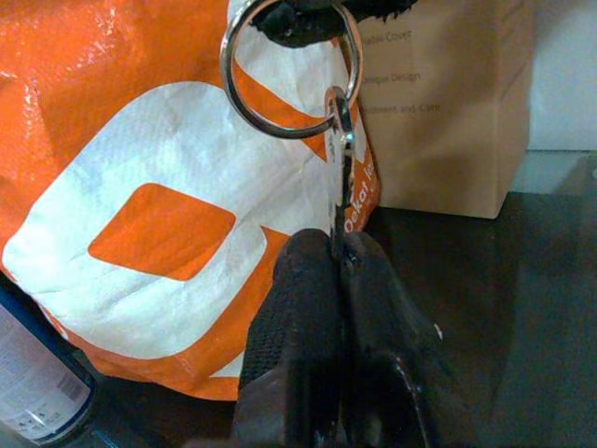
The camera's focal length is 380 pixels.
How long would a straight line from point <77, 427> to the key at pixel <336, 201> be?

~376 mm.

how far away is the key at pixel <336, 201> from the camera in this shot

~90 mm.

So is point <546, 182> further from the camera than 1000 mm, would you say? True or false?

False.

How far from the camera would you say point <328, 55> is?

~289 mm.

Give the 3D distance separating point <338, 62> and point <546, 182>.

~289 mm.

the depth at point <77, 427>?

~340 mm.

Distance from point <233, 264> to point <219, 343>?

~60 mm.

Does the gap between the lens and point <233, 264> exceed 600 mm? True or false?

False.

